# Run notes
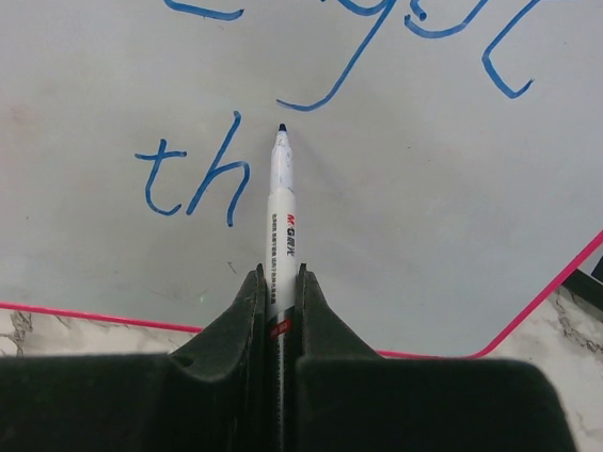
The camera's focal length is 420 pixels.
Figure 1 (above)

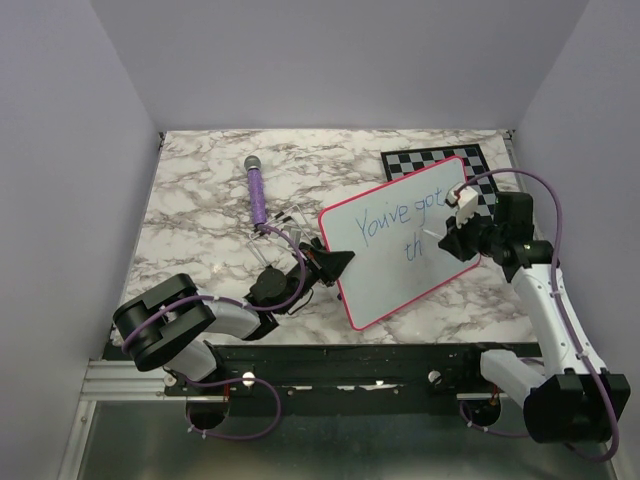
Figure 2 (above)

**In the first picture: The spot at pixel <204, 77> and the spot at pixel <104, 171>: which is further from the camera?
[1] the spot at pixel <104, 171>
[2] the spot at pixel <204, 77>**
1

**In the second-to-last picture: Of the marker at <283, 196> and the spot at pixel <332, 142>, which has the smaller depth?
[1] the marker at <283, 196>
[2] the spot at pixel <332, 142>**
1

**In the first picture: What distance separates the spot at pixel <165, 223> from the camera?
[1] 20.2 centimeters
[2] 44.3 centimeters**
1

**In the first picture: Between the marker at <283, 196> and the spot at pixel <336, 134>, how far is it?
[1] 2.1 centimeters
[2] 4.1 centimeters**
2

